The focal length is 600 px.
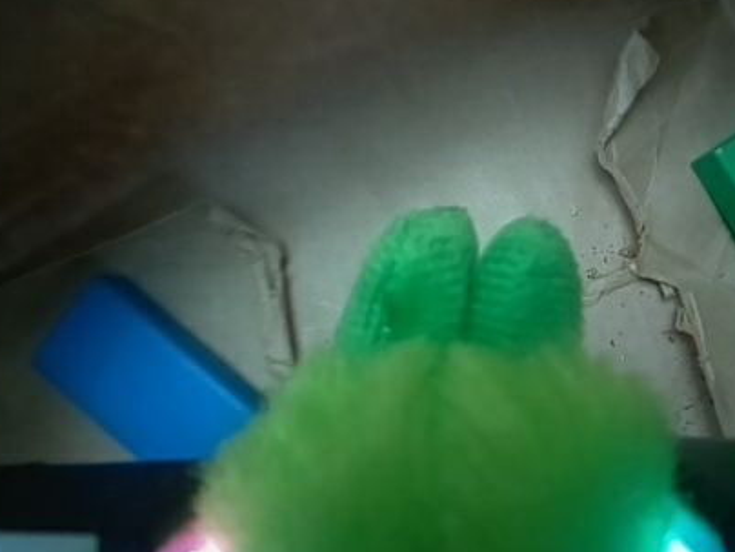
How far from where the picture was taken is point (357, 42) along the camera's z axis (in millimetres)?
171

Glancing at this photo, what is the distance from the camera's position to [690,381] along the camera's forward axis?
0.538ft

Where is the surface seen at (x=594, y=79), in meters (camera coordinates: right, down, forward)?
(0.068, -0.060, 0.177)

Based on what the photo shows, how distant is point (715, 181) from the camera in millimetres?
161

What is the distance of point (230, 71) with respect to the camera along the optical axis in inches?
6.53

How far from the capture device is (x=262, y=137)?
183 mm

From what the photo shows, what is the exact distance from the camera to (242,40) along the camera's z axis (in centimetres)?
15.8

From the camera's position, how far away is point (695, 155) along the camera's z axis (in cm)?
16.8

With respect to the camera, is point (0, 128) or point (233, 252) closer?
point (0, 128)

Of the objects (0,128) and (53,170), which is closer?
(0,128)

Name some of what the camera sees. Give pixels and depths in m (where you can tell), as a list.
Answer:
- animal (439, 516)
- bag (457, 153): 0.183 m

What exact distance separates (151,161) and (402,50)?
0.081 metres

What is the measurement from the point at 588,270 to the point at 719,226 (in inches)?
1.61

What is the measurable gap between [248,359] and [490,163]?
0.305 ft

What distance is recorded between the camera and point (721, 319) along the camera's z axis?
16.4 cm

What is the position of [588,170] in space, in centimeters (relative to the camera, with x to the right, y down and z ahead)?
(6.6, -3.2, 17.7)

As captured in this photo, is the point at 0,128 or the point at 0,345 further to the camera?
the point at 0,345

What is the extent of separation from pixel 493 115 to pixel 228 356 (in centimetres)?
10.7
